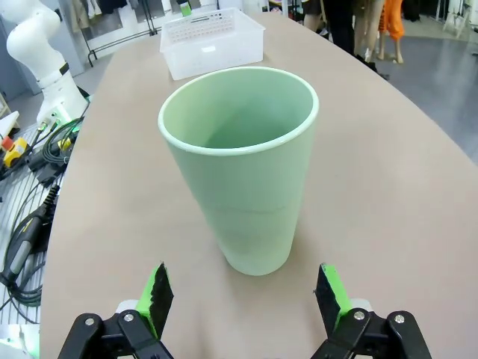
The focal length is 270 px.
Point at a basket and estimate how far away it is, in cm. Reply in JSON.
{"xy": [205, 43], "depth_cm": 46.4}
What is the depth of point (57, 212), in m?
0.323
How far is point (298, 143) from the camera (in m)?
0.125
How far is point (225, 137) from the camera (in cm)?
20.0
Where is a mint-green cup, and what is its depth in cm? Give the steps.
Position in the image: (236, 126)
Edge pixels: (217, 71), (295, 225)
Apparent span = √((295 − 217)² + (225 − 71)²) = 173 px
True span ≈ 12.1 cm
Distance from the camera = focal length × true span / apparent span = 270 × 12.1 / 173 = 18.9 cm
